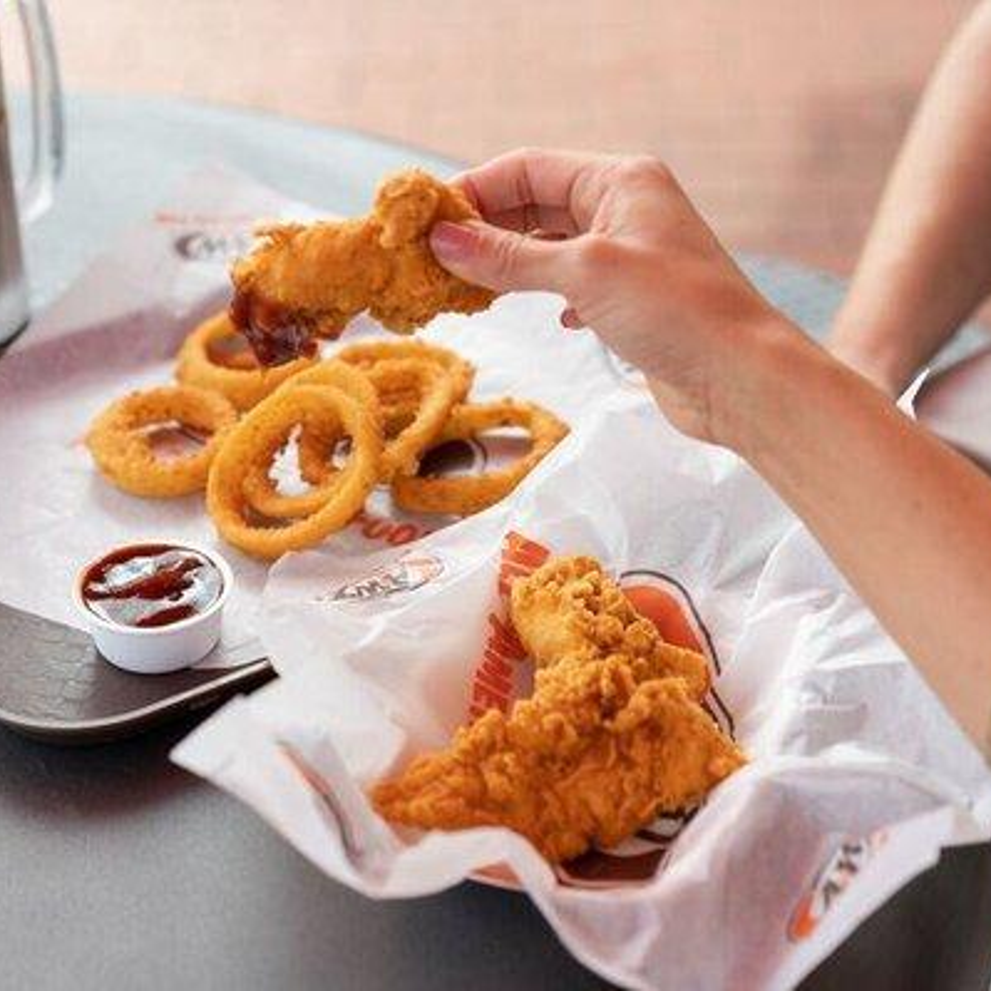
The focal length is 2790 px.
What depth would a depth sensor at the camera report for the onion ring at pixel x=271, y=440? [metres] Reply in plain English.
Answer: The estimated depth of the onion ring at pixel x=271, y=440 from the camera is 1.107 metres.
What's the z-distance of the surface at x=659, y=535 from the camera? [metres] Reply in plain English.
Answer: The surface at x=659, y=535 has a depth from the camera of 1.016 metres.
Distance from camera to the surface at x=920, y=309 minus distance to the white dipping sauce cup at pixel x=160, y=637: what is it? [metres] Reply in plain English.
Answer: The difference in camera distance, the surface at x=920, y=309 minus the white dipping sauce cup at pixel x=160, y=637, is 0.213 metres.
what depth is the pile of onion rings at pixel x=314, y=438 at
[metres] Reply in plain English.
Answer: The distance between the lens and the pile of onion rings at pixel x=314, y=438 is 1.121 metres.
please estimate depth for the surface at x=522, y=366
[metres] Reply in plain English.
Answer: From the viewpoint of this photo, the surface at x=522, y=366 is 1.162 metres away.
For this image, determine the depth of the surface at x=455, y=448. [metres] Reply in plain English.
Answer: Looking through the camera, the surface at x=455, y=448 is about 1.126 metres away.
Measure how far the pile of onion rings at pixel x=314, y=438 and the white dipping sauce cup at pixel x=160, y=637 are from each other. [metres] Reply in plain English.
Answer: Taking depth into account, the pile of onion rings at pixel x=314, y=438 and the white dipping sauce cup at pixel x=160, y=637 are 0.164 metres apart.
